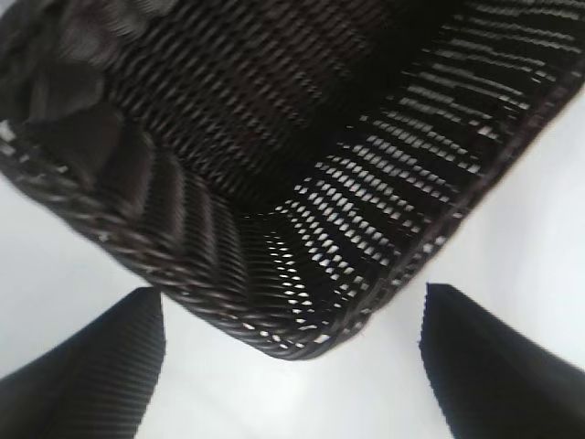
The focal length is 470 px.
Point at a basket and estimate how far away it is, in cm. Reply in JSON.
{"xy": [229, 312], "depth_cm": 20.1}
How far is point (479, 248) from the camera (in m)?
0.378
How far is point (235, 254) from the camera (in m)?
0.239
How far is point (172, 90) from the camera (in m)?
0.256
